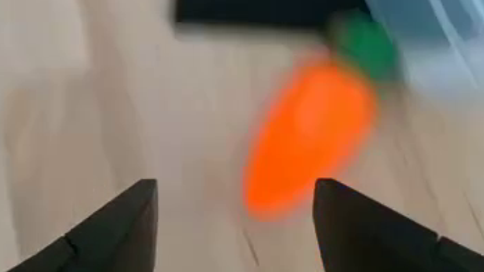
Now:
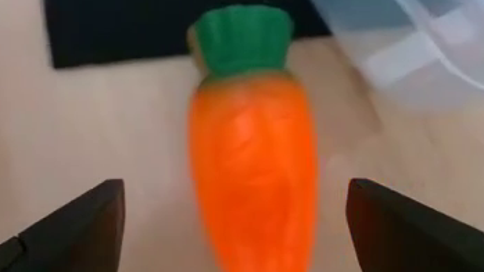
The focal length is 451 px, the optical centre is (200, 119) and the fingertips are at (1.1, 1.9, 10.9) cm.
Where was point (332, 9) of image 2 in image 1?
[386, 20]
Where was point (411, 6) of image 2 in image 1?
[446, 25]
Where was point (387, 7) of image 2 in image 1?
[431, 23]
